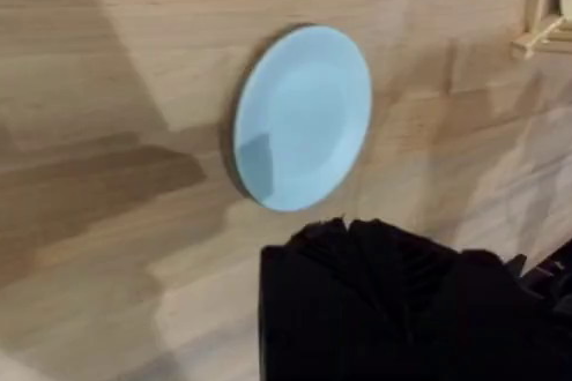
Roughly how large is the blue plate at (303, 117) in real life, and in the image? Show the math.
True size ~ 11.5 cm
Edge pixels: (276, 210), (324, 25)
Size in the image = sqrt((324 - 276)**2 + (210 - 25)**2) = 191 px
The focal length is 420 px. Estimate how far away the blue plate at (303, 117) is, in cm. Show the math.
Distance = focal length * true size / size in the image = 420 * 11.5 / 191 = 25.3 cm
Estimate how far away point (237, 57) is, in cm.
22.3
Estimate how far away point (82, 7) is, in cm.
17.1
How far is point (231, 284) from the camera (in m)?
0.284
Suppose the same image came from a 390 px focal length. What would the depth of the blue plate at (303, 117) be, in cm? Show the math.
Distance = focal length * true size / size in the image = 390 * 11.5 / 191 = 23.5 cm
